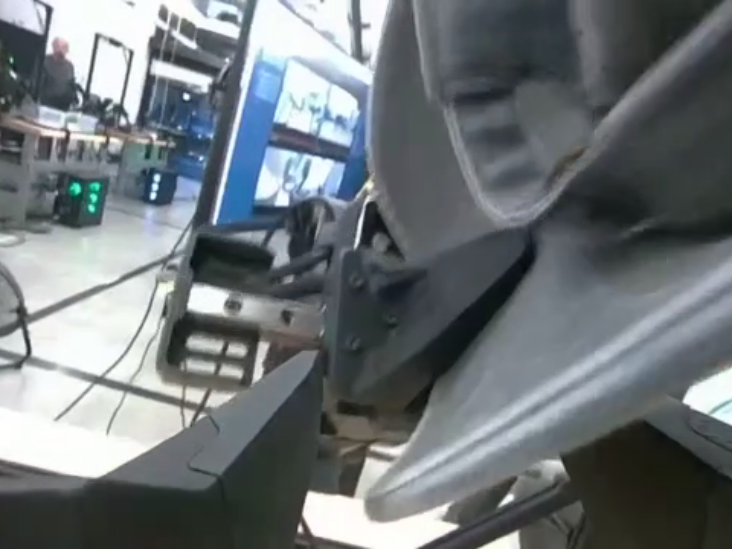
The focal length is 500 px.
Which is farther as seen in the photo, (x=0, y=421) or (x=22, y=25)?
(x=22, y=25)

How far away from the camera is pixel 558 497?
509 mm

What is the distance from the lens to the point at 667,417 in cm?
6.9

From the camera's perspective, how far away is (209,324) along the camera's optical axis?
16.8 cm

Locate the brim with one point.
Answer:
(619, 336)

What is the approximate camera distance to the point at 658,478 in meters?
0.065

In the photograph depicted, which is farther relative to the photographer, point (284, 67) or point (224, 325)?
point (284, 67)

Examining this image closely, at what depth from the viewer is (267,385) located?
8.8 cm

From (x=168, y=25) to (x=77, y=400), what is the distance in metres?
3.718

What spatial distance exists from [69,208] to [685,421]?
488.3 centimetres

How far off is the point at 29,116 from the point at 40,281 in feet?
5.093

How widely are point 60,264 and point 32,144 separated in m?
1.105

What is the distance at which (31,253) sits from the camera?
11.533 feet

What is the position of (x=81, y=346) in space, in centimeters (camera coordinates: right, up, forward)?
(-145.3, -37.1, 254.3)

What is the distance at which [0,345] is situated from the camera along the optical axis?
7.689ft

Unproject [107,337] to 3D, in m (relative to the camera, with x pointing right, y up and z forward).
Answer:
(-1.417, -0.348, 2.729)

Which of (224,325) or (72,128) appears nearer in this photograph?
(224,325)

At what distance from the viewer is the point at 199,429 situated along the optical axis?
0.071 m
